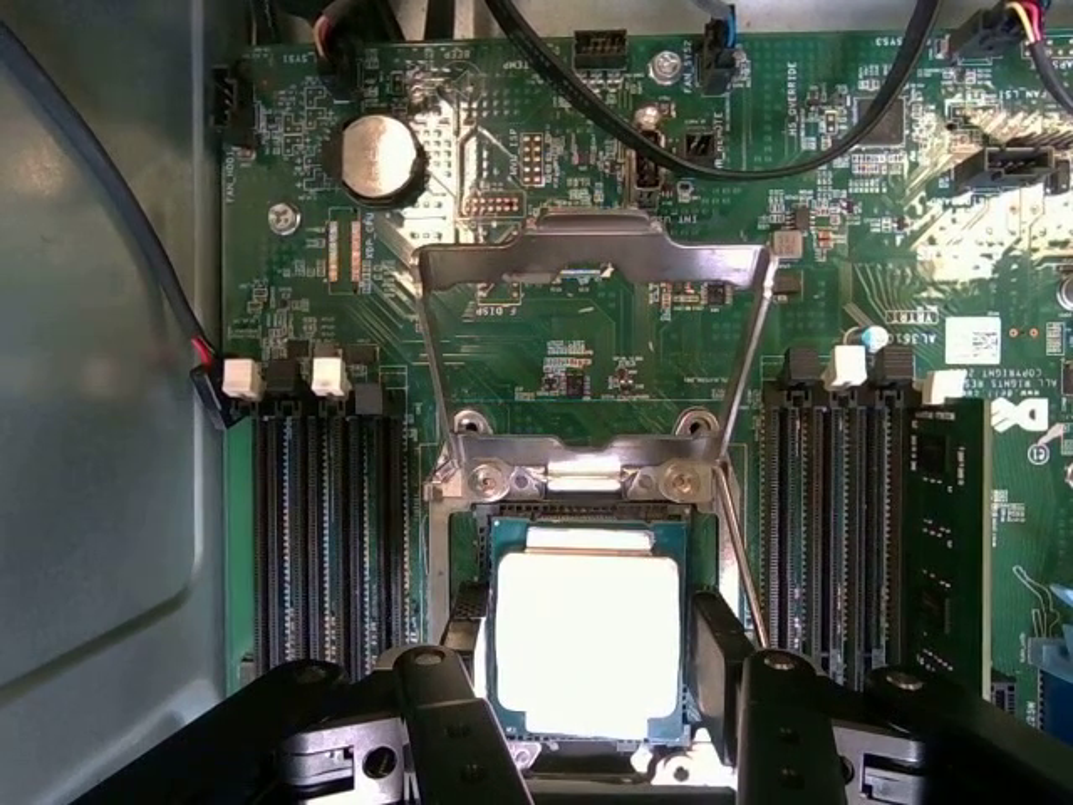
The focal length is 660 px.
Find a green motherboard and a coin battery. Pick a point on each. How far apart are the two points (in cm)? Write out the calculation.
Green motherboard: at (587, 361), depth: about 16.2 cm
Coin battery: at (378, 156), depth: about 15.8 cm
Difference across the image: about 7.1 cm
Depth difference = 16.2 - 15.8 = 0.4 cm
Total distance = sqrt(difference across the image^2 + depth difference^2) = sqrt(7.1^2 + 0.4^2) = 7.1 cm
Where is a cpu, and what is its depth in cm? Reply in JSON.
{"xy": [587, 641], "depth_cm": 15.4}
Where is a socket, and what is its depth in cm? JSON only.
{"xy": [440, 554], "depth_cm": 16.2}
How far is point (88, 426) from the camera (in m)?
0.122
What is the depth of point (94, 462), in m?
0.124
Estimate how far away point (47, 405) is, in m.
0.112
